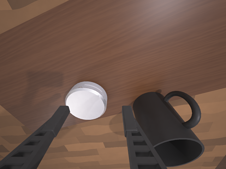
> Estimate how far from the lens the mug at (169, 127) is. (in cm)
About 13.3 cm.
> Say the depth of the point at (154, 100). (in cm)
Depth: 18.5 cm.
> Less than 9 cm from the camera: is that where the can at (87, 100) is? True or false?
False
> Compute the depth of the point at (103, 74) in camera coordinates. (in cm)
It's roughly 19.3 cm from the lens.
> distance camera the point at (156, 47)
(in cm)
Maybe 16.7 cm.
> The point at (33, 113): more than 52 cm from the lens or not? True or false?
False
